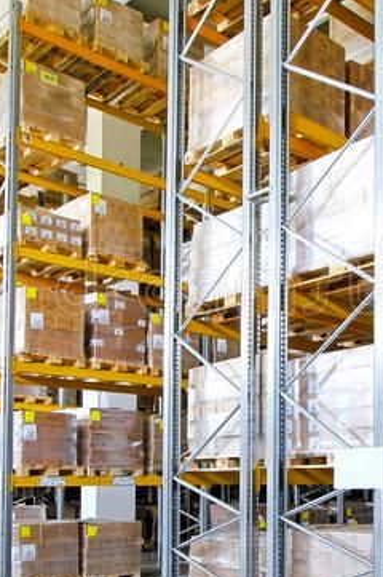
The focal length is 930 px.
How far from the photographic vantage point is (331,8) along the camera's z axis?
7.22m

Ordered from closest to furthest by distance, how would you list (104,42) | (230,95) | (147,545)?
(230,95) → (104,42) → (147,545)

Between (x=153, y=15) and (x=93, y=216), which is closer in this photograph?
(x=93, y=216)

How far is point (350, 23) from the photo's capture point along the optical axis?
7385mm

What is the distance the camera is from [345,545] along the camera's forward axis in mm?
5624

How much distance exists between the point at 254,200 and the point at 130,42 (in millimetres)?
4612

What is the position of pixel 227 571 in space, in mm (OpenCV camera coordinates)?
(267, 2029, 6709)

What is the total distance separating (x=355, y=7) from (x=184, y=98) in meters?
1.98

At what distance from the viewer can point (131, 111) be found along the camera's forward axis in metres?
11.3

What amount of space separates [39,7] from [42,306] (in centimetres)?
310

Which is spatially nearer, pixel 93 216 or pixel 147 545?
pixel 93 216

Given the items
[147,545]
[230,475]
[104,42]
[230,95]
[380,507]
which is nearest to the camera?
[380,507]

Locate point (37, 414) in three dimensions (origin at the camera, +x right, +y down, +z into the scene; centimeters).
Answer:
(-153, 127, 963)

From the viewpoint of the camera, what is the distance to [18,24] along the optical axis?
963cm

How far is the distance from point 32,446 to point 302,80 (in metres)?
4.87

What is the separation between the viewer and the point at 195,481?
25.3 feet

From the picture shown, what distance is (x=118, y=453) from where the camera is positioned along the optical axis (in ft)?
33.7

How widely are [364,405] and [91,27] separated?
6.18 meters

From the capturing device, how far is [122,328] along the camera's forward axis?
1038cm

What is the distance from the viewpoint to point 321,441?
5901mm

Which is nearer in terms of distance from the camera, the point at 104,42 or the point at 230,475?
the point at 230,475

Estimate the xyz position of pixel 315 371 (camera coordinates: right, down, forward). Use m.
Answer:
(0.81, 0.54, 6.01)

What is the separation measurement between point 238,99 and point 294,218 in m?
1.13
